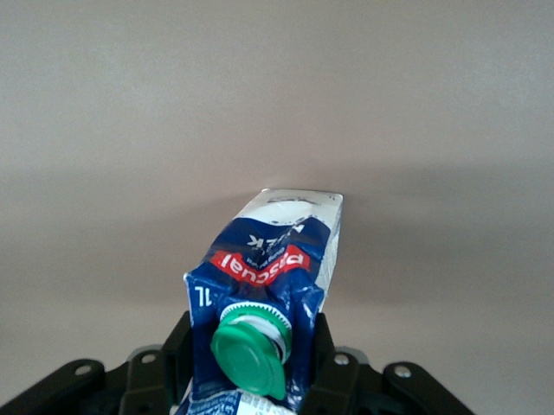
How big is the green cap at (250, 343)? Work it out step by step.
Physical size ≈ 3.4 cm
Edge pixels: (245, 389), (255, 303)
Size in the image = √((255 − 245)² + (389 − 303)²) = 87 px
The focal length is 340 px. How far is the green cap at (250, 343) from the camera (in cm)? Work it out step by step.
Depth = focal length × physical size ÷ size in the image = 340 × 3.4 ÷ 87 = 13.3 cm
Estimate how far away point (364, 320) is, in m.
0.341
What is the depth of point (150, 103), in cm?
29.7
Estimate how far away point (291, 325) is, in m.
0.135
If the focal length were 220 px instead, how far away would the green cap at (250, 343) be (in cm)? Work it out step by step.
Depth = focal length × physical size ÷ size in the image = 220 × 3.4 ÷ 87 = 8.6 cm
